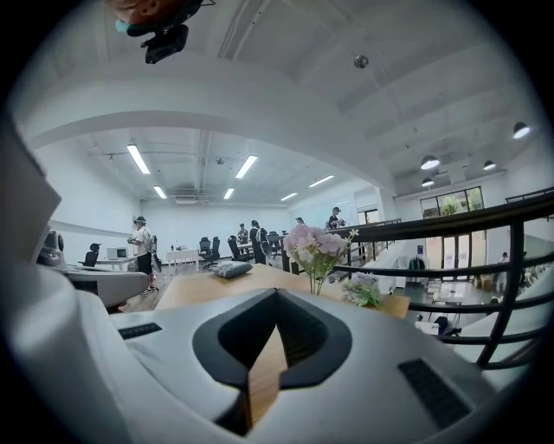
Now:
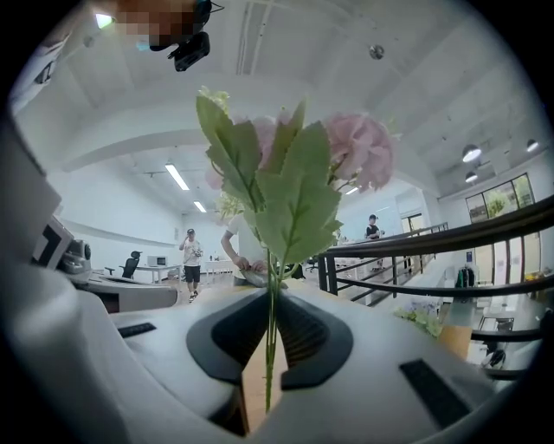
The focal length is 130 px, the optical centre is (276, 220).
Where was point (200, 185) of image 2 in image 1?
[161, 168]
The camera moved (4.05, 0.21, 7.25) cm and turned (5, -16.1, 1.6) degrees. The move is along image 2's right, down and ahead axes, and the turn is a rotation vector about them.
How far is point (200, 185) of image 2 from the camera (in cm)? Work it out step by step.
Same point in image 1: (161, 168)
Lens distortion: too large to triangulate
Depth by eye ≈ 375.8 cm
